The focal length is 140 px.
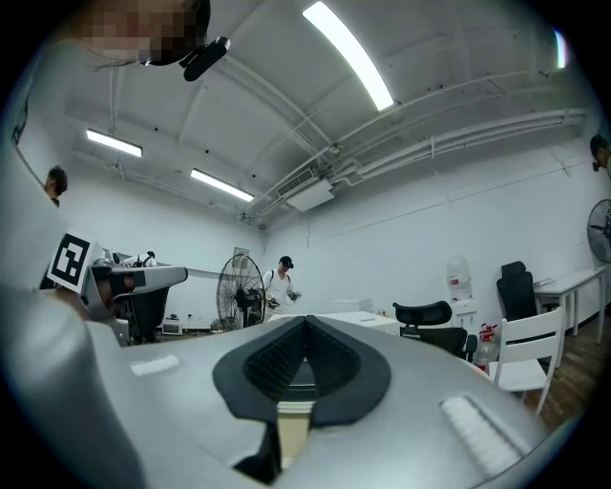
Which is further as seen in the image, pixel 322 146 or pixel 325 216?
pixel 325 216

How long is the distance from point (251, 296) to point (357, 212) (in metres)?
2.211

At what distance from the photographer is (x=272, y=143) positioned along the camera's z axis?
2199 millimetres

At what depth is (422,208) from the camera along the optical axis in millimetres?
1781

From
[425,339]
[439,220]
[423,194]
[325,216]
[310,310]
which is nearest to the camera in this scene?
[425,339]

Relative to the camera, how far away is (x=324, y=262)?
2.775 meters

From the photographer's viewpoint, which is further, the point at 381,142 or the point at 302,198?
the point at 302,198

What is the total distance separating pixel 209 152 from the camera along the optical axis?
2.148m

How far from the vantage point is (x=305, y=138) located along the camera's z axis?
2.013m

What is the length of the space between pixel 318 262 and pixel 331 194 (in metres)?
1.353

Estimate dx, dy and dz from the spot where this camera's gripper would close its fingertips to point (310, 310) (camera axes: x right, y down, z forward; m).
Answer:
(0.082, 1.279, 2.589)

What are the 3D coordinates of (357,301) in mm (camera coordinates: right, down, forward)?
(493, 564, 1309)

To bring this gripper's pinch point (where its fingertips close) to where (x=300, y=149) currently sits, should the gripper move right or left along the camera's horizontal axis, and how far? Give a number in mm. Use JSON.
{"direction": "left", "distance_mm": 115}

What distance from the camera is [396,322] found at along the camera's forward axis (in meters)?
0.370

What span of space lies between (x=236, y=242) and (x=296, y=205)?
2.000 m

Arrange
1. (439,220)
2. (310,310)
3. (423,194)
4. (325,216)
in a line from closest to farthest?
(439,220)
(423,194)
(310,310)
(325,216)

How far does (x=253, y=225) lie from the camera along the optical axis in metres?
4.230

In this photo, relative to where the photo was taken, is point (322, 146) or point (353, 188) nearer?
point (322, 146)

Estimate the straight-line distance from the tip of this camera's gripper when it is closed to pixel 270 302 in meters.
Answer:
1.764

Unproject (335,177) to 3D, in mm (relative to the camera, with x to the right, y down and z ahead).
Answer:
(479, -1115, 2267)

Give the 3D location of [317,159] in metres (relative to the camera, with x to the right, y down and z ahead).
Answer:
(0.182, -1.472, 2.294)

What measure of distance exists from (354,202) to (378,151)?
41.78 inches

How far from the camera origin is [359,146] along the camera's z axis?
2025 millimetres

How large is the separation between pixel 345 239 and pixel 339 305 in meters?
1.427

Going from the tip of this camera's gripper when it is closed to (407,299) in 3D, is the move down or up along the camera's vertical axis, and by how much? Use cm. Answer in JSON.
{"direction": "down", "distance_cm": 71.7}

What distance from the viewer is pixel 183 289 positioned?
255.4 cm

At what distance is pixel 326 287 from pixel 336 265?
0.449 meters
